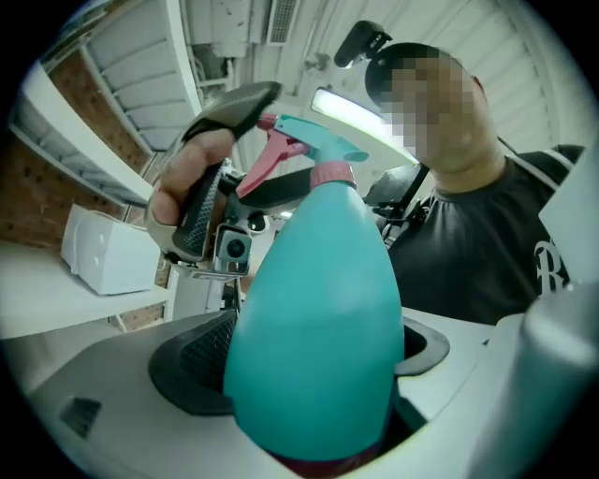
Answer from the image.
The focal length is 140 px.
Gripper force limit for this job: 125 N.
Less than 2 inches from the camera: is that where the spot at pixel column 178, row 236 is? nope
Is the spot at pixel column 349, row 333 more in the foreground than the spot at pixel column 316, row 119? yep
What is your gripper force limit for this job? The gripper force limit for this job is 125 N.
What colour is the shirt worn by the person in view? Black
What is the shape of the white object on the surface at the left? Boxy, with flat sides
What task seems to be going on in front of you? Handling a spray bottle with a gripper
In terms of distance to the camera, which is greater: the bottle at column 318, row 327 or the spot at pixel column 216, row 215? the spot at pixel column 216, row 215
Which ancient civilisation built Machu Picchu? The Inca
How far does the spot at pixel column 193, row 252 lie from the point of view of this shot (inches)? 3.4 inches
